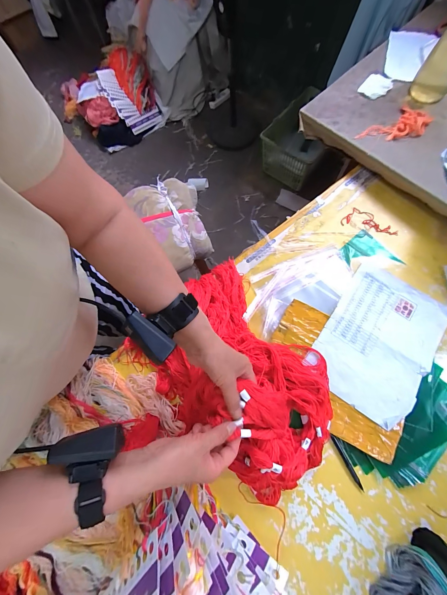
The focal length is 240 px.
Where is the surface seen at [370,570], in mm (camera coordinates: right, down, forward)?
(239, 445, 397)

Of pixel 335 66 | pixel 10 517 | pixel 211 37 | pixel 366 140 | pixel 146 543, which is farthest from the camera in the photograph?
pixel 211 37

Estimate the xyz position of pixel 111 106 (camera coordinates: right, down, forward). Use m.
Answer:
(-0.629, -1.073, 1.368)

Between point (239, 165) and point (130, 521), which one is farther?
point (239, 165)

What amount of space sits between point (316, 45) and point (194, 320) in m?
1.574

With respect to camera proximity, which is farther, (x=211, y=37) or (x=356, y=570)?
(x=211, y=37)

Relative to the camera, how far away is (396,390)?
0.466m

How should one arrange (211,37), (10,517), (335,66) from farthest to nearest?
(211,37) → (335,66) → (10,517)

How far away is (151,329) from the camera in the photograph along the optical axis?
0.999 ft

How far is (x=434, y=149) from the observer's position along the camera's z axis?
1.817 ft

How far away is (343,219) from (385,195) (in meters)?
0.116

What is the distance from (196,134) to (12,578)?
179.9 cm

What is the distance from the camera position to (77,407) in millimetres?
429

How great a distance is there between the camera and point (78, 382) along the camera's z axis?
45.3cm

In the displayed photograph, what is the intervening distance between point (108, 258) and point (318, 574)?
588 millimetres

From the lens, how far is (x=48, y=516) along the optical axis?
0.788 feet

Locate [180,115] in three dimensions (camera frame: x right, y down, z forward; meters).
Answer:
(-0.256, -1.079, 1.447)

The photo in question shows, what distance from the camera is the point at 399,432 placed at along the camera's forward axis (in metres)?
0.445

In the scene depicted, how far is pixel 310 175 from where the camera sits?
1194mm

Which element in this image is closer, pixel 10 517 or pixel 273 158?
pixel 10 517

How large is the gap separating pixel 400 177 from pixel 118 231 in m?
0.621

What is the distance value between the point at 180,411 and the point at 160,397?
0.048m

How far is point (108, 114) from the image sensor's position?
1.395 meters
